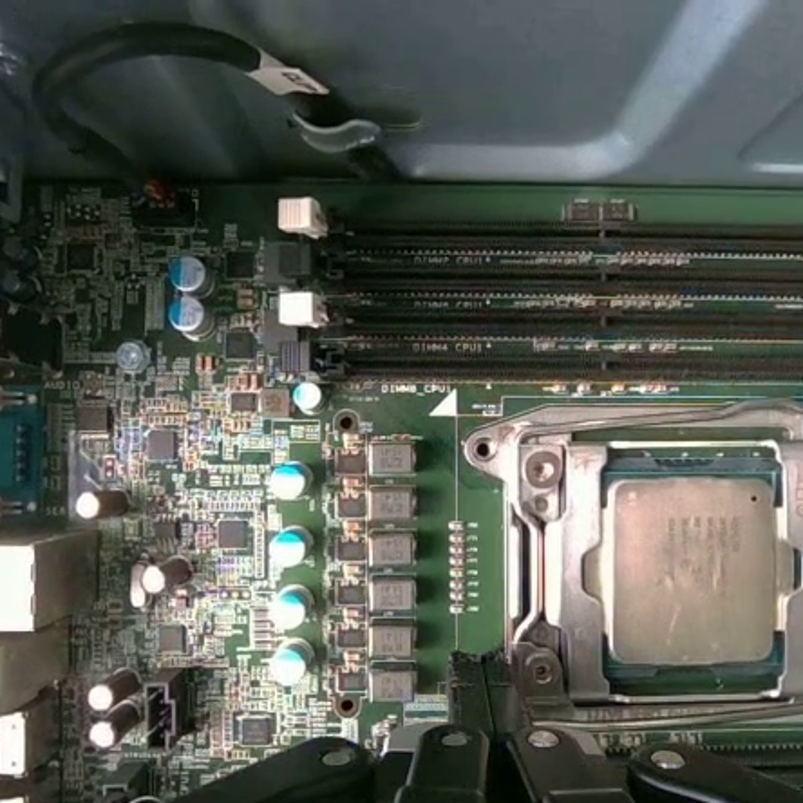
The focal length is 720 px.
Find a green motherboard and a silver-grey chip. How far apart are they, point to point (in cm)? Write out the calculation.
Green motherboard: at (185, 424), depth ≈ 17.0 cm
Silver-grey chip: at (389, 547), depth ≈ 16.4 cm
Difference across the image ≈ 5.7 cm
Depth difference = 17.0 - 16.4 = 0.6 cm
Total distance = √(difference across the image² + depth difference²) = √(5.7² + 0.6²) = 5.7 cm
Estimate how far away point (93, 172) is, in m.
0.164
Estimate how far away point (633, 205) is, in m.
0.173
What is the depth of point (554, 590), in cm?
16.6
